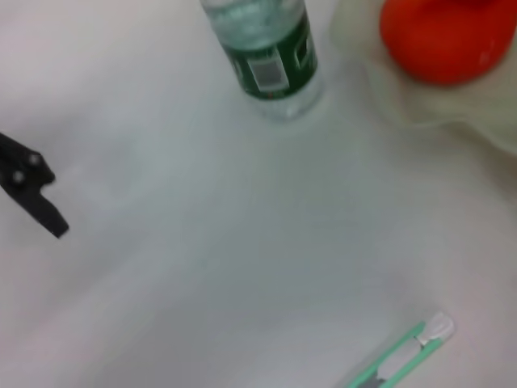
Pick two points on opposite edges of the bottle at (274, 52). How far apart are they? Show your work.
True size: about 5.6 cm
Opposite edges: (230, 62), (313, 44)
Apparent size = sqrt((313 - 230)^2 + (62 - 44)^2) = 85 px
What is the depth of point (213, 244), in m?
0.342
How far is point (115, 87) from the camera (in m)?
0.434
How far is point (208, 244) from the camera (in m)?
0.343
